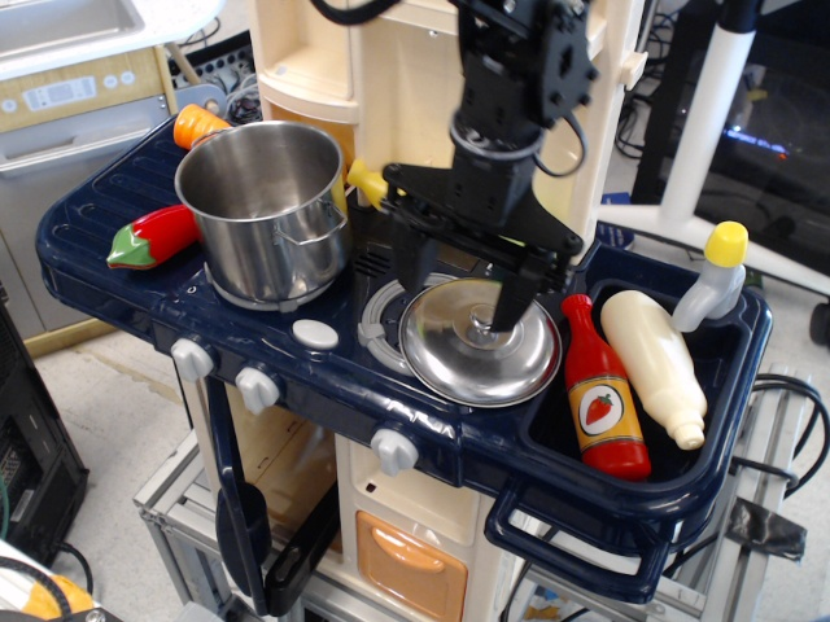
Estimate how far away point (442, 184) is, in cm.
37.6
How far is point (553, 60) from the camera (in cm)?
28.8
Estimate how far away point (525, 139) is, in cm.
33.1
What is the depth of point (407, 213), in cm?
38.2
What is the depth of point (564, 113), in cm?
32.5
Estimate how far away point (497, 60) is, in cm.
30.6
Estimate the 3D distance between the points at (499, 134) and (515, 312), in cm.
9.9
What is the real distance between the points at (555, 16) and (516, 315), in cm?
15.5
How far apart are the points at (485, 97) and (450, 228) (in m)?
0.082
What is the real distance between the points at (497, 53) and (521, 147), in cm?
3.9
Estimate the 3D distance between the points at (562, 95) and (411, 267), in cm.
12.7
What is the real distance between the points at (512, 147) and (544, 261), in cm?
6.4
